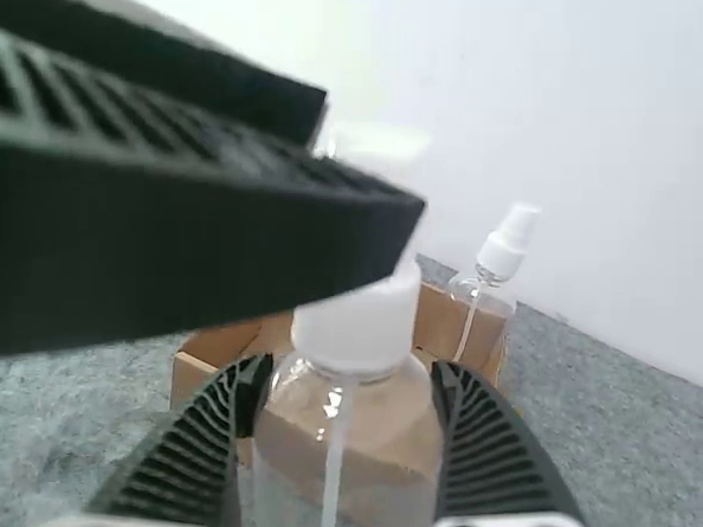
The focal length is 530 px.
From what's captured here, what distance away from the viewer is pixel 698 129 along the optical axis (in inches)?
14.95

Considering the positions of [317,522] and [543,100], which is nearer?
[317,522]

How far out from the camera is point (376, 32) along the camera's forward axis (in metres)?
0.460

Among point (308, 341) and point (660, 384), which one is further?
point (660, 384)

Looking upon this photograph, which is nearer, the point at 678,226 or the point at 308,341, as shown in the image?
the point at 308,341

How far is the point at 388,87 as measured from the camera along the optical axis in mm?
476

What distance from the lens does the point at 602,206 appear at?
0.433 meters

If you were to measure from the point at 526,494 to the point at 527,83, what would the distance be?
0.400m

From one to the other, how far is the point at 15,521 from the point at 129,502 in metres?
0.202

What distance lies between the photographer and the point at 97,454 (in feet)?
0.865

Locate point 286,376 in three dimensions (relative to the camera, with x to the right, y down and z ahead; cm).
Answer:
(-1.4, 2.5, 11.7)

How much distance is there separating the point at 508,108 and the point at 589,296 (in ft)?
0.587

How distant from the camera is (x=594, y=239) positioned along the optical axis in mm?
446

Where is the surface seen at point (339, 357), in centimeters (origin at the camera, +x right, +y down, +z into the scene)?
(-0.2, 1.8, 10.5)

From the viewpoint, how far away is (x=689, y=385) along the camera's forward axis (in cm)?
42.3

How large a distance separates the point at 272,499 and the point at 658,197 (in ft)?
1.320

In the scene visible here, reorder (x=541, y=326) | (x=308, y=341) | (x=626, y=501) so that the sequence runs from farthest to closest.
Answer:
1. (x=541, y=326)
2. (x=626, y=501)
3. (x=308, y=341)

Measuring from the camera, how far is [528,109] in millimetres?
428

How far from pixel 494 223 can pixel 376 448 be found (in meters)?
0.403

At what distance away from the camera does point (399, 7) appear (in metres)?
0.443

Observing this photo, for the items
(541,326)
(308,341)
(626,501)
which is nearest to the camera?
(308,341)

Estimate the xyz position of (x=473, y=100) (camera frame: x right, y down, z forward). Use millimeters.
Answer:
(103, -137, 445)

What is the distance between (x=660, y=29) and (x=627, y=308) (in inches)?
8.75
